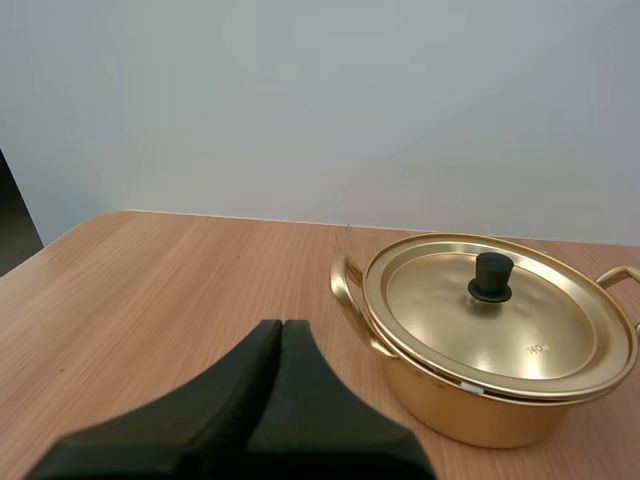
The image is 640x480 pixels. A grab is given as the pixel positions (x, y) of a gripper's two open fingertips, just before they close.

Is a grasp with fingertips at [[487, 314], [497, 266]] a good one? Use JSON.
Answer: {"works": true}

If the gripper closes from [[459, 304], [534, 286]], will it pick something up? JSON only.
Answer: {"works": true}

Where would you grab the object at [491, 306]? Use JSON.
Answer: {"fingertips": [[451, 282], [526, 305]]}

